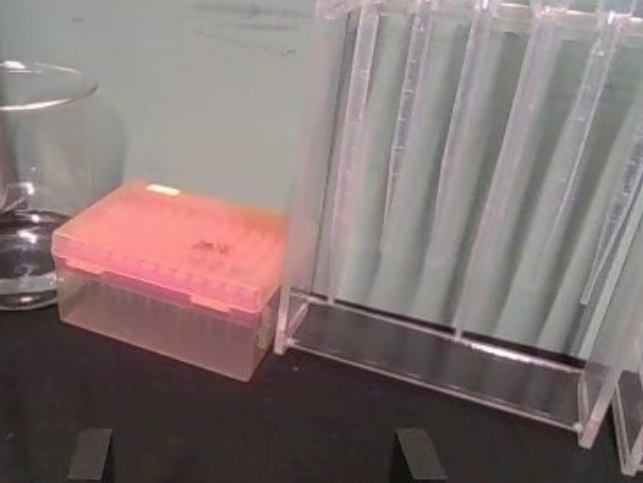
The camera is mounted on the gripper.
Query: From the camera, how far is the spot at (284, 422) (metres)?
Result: Close to 0.32m.
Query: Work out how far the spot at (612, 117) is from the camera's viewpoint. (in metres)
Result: Roughly 0.34m.
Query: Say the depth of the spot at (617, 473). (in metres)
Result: The depth is 0.32m.
